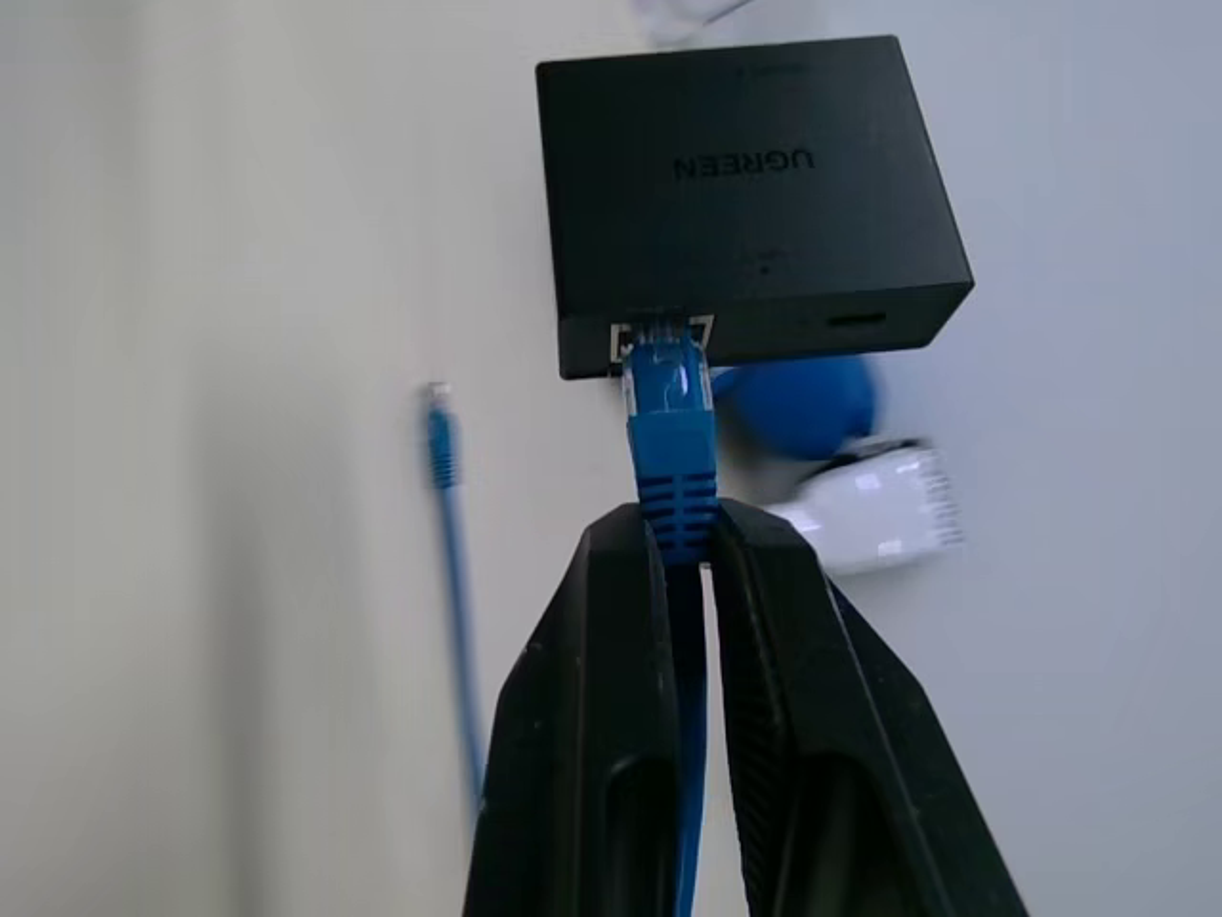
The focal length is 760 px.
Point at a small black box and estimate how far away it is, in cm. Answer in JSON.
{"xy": [757, 190], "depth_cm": 10.2}
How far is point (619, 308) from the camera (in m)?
0.10
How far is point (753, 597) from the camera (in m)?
0.07
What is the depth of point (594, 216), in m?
0.10
